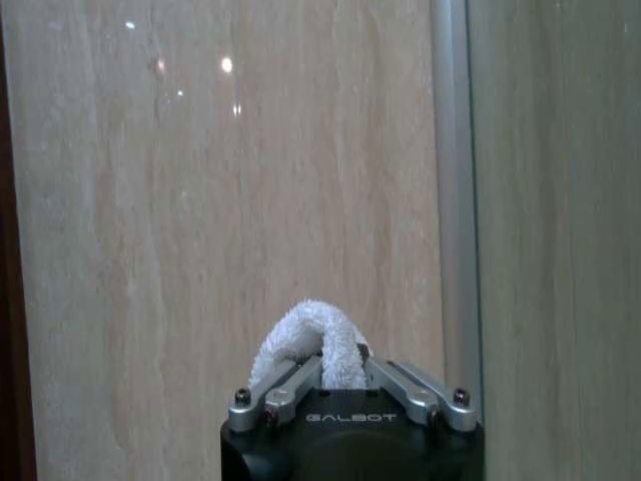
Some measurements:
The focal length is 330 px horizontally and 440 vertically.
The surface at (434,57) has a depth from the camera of 428 mm.
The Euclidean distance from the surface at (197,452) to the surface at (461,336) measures 341 mm.
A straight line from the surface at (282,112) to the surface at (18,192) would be 303 mm long.
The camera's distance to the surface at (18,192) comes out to 360 mm.
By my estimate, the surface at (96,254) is 371 mm from the camera.
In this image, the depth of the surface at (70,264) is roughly 367 mm.
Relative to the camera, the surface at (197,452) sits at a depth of 389 mm.
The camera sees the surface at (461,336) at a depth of 408 mm.
